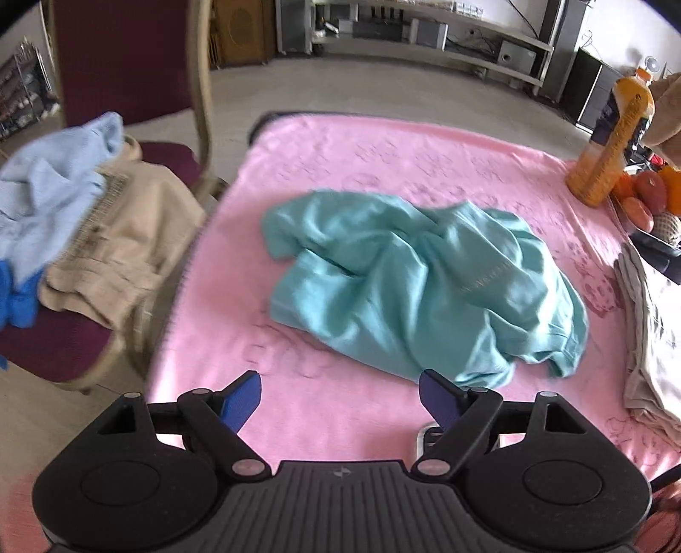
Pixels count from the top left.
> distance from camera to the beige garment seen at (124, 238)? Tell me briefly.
26.7 centimeters or so.
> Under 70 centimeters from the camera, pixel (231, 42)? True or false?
False.
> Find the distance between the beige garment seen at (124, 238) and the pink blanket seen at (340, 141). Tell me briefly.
Around 34.7 centimeters, point to point.
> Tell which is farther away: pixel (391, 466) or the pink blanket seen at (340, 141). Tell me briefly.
The more distant is the pink blanket seen at (340, 141).
